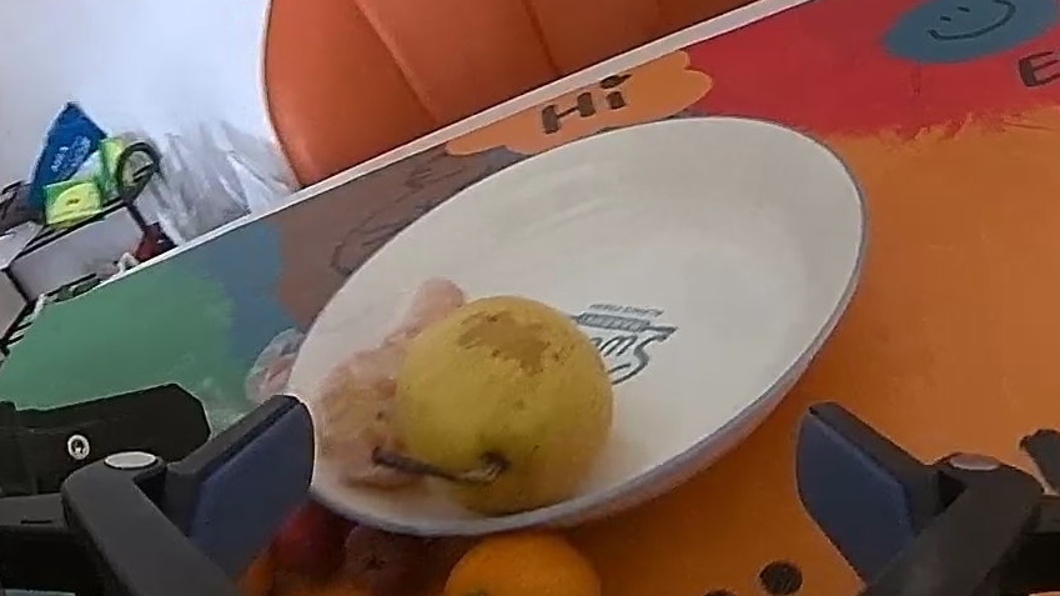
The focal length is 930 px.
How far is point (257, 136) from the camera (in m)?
2.107
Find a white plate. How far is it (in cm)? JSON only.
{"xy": [707, 248], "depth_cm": 33.7}
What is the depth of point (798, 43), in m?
0.492
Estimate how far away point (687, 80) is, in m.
0.509
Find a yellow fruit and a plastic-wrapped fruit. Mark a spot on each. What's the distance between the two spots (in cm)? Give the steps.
Yellow fruit: at (506, 394), depth ≈ 22.9 cm
Plastic-wrapped fruit: at (387, 564), depth ≈ 25.3 cm
Difference in the image plane ≈ 6.8 cm
Depth difference = 25.3 - 22.9 = 2.4 cm
Straight-line distance = √(difference in the image plane² + depth difference²) = √(6.8² + 2.4²) = 7.2 cm
